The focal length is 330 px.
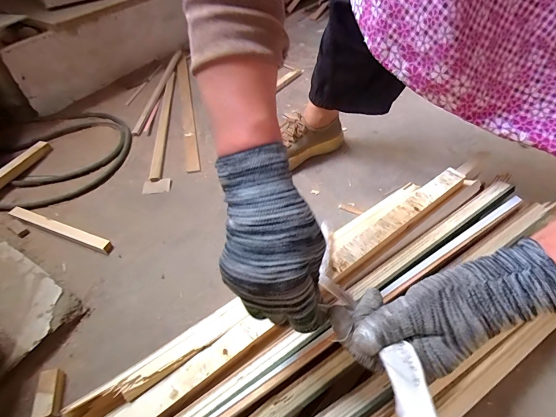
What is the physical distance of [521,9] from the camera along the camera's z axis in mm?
388

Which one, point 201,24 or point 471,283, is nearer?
point 471,283

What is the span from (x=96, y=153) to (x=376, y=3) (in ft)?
2.364

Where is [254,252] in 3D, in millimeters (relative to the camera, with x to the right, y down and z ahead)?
(-18, 34, 252)

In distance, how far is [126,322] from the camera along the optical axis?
53.6cm

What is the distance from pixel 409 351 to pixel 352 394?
13.4 centimetres

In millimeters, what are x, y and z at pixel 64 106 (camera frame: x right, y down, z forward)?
(-655, -312, 1004)

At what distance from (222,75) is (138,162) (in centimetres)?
62.3

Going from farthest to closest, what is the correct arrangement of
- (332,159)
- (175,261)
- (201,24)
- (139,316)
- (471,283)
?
(332,159), (175,261), (139,316), (201,24), (471,283)

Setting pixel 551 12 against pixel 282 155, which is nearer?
pixel 282 155

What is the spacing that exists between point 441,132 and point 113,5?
1074 millimetres

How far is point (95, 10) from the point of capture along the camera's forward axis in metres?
1.015

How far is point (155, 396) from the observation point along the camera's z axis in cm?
34.3

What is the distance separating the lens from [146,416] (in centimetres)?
33.4

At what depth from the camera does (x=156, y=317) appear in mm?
541

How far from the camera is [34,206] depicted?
73.0cm

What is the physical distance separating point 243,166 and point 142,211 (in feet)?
1.712

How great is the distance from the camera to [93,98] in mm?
1048

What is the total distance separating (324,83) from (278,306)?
0.523 m

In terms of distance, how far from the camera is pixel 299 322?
0.255m

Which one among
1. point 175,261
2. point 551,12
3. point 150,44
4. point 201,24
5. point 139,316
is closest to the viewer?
point 201,24

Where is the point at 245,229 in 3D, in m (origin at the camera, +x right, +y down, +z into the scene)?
(-0.025, 0.016, 0.259)

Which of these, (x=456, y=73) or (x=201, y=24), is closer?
(x=201, y=24)
